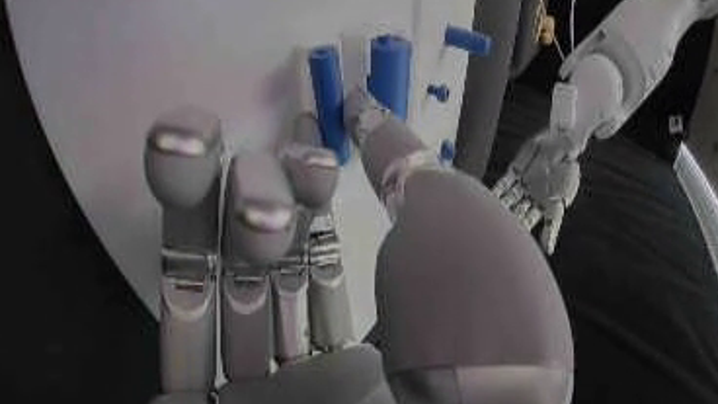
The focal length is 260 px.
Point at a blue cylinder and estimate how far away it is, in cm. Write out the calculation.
Position in the image: (389, 65)
Opposite edges: (370, 76), (409, 78)
Span in pixels = sqrt((409 - 370)**2 + (78 - 76)**2) = 39 px
Real span ~ 2.4 cm
Distance from the camera = focal length * real span / span in pixels = 260 * 2.4 / 39 = 16.0 cm
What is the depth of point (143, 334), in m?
0.108
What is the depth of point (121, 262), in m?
0.091
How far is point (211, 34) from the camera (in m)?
0.093
